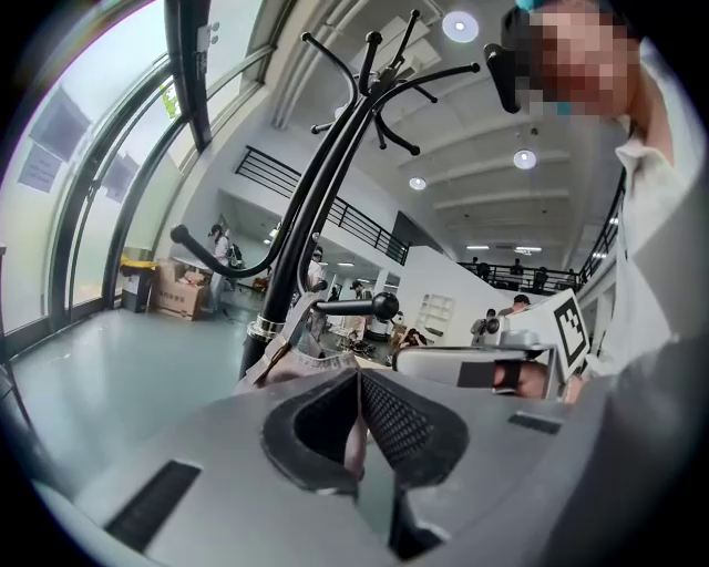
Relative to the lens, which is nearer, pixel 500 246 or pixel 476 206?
pixel 476 206

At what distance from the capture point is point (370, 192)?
4962 millimetres

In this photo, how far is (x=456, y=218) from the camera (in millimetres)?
5912

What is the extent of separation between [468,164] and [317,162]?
19.387ft

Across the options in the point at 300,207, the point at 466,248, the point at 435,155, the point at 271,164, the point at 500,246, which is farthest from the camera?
the point at 466,248

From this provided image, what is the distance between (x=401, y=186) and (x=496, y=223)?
12.982 feet

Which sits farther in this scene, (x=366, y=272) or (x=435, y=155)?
(x=366, y=272)

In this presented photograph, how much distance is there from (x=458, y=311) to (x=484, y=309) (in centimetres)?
71.6

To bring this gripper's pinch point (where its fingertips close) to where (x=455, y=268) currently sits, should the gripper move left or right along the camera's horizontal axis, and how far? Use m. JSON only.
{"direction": "right", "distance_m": 2.965}

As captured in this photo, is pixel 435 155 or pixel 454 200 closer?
pixel 435 155

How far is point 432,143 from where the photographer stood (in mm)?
3624

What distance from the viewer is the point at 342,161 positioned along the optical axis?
0.19m

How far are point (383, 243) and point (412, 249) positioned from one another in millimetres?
1232

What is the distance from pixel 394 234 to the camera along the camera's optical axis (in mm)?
5812

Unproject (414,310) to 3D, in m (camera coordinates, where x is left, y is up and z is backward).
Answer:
(-1.856, -0.862, -5.160)

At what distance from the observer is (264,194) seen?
325.6cm

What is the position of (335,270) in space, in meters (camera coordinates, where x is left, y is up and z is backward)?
(0.852, 0.512, -6.530)

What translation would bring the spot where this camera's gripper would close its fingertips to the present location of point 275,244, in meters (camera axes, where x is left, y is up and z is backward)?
(0.102, 0.099, -0.070)

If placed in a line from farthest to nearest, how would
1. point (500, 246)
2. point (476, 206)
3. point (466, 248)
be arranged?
point (466, 248) > point (500, 246) > point (476, 206)

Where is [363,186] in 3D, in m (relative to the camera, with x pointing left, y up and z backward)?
(-0.222, 3.039, -4.797)

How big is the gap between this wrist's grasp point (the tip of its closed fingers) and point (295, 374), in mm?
62

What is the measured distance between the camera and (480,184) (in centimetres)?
415.0

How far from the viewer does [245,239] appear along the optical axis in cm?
515.4

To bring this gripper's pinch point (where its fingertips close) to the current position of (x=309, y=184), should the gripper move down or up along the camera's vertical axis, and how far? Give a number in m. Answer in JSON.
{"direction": "up", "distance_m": 0.177}

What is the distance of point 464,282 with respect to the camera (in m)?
4.30

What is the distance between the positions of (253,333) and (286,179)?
455.7 centimetres

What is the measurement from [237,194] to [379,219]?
4.10m
